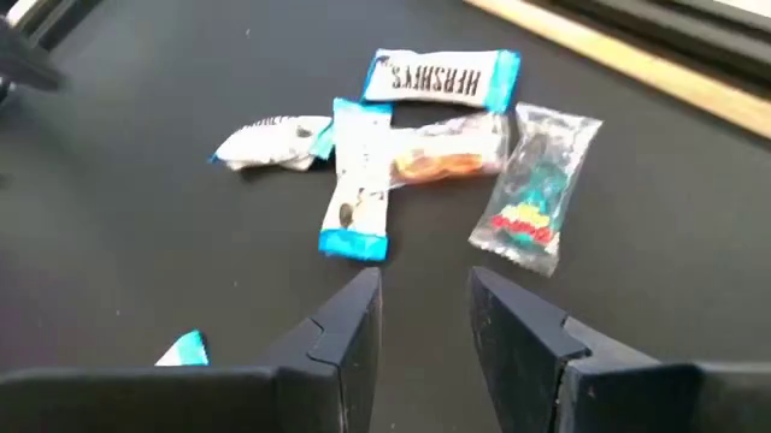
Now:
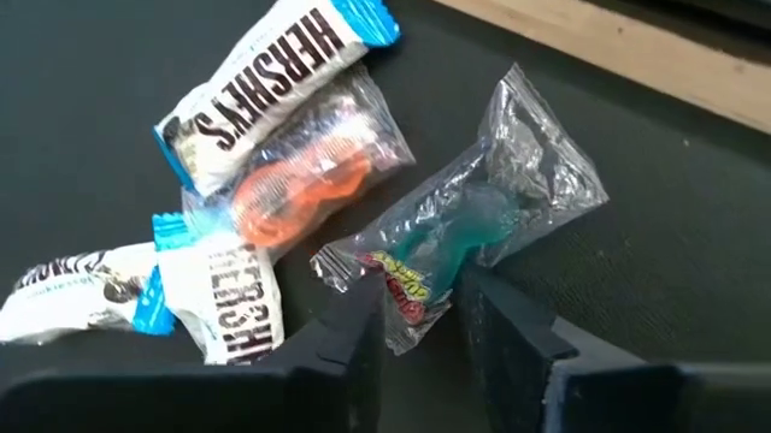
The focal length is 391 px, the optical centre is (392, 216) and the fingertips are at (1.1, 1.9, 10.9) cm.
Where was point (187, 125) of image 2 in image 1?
[389, 63]
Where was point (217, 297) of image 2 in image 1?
[364, 158]
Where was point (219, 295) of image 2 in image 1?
[366, 157]
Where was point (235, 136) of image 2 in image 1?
[402, 85]
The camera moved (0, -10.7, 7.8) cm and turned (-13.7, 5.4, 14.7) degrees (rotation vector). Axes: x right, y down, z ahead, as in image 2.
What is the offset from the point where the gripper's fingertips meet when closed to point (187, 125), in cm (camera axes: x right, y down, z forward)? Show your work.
In image 1: (389, 63)
Lens distortion: small
Corrected for the turn = (389, 63) rotated by (13.7, -5.4, -14.7) degrees = (292, -48)
Disparity in y = -48 - 125 = -173 px
Pixels from centre = -48 - 216 = -264 px
Depth = (focal length × move down - pixels from centre × move ahead) / disparity = (391 × (-10.7) - (-264) × 7.8) / (-173) = (-4183.7 - (-2059.2)) / (-173) = -2124.5 / (-173) = 12.3 cm
Right of the camera = (x - centre x) × depth / focal length = (187 - 392) × 12.3 / 391 = -6.4 cm
Down from the camera = (y - centre y) × depth / focal length = (125 - 216) × 12.3 / 391 = -2.9 cm
Offset = (right, down, depth) - fingertips = (-6.4, -2.9, 12.3) - (1.1, 1.9, 10.9) = (-7.5, -4.8, 1.4) cm
Would closing now pinch that exact spot? no
